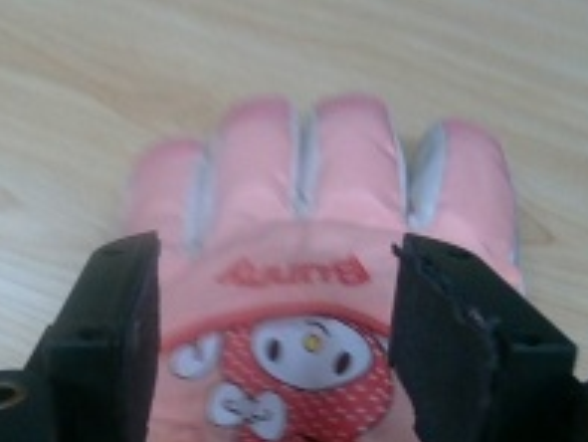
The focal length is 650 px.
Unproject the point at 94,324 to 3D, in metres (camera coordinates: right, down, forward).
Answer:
(-0.024, 0.012, 0.076)

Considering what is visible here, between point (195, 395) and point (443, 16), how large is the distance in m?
0.204

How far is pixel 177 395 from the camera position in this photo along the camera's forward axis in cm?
13.9

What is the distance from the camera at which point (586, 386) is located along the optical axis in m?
0.074

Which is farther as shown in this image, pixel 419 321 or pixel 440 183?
pixel 440 183

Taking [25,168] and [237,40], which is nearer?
[25,168]

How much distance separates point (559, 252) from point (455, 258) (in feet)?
0.458

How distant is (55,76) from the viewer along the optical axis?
230mm

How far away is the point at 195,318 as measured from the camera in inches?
5.75

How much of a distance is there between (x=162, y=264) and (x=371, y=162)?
2.39 inches

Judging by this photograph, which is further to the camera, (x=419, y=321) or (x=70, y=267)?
(x=70, y=267)

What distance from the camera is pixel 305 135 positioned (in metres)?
0.188

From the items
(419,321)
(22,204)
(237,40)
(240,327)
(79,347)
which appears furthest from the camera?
(237,40)

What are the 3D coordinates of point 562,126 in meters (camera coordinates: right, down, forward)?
(0.098, -0.034, 0.255)

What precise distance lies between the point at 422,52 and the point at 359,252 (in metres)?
0.141

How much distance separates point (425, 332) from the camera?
0.092m

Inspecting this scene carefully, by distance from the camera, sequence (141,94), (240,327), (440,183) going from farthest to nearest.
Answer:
(141,94) → (440,183) → (240,327)

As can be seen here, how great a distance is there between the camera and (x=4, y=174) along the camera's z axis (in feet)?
0.665

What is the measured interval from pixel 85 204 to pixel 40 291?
3.3cm

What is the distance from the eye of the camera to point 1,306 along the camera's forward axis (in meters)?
0.178

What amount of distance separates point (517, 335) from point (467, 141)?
0.122 m

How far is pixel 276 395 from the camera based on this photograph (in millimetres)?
136

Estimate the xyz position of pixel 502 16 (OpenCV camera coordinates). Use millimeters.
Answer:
(85, -84, 286)
